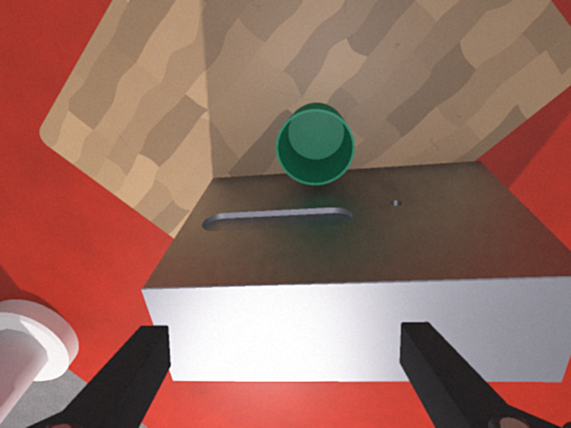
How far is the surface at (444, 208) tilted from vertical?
0 degrees
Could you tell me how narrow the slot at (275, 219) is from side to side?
2 cm
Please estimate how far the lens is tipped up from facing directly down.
29 degrees
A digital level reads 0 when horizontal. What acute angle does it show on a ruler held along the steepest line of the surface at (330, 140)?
0 degrees
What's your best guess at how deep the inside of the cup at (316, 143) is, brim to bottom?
3 cm
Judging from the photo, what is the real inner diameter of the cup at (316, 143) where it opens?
4 cm
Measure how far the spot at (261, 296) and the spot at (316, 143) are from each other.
13 cm
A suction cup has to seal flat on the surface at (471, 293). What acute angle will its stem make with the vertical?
0 degrees
